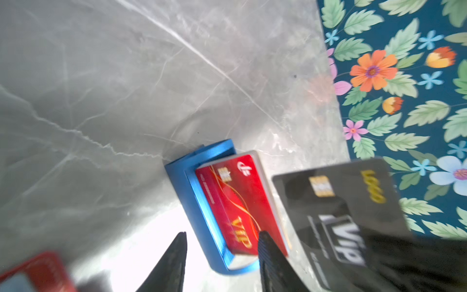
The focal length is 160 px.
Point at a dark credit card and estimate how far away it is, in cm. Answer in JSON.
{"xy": [341, 201], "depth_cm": 8.4}
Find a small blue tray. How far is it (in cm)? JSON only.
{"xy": [180, 168], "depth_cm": 12.8}
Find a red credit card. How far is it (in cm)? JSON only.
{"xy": [231, 177], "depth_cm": 12.2}
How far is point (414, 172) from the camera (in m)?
0.421
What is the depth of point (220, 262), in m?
0.142
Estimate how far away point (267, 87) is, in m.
0.243
